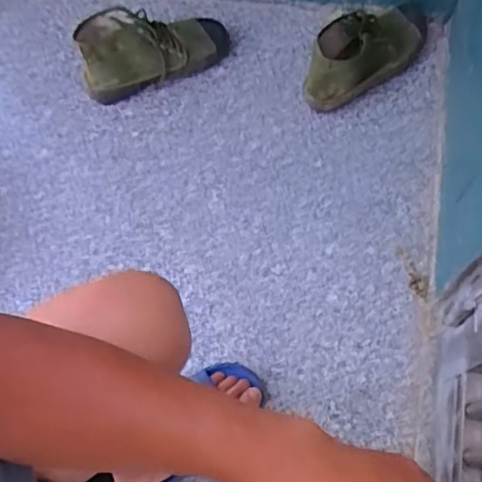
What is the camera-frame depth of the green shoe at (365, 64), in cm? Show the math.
Edge pixels: (303, 85), (425, 14)
Actual size across the line of sight ≈ 23.7 cm
Apparent size = √((425 − 303)² + (85 − 14)²) = 141 px
Focal length ≈ 590 px
Depth = focal length × actual size / apparent size = 590 × 23.7 / 141 = 99.2 cm
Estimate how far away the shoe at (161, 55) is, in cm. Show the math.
Edge pixels: (83, 81), (226, 29)
Actual size across the line of sight ≈ 25.5 cm
Apparent size = √((226 − 83)² + (81 − 29)²) = 152 px
Depth = focal length × actual size / apparent size = 590 × 25.5 / 152 = 99.0 cm
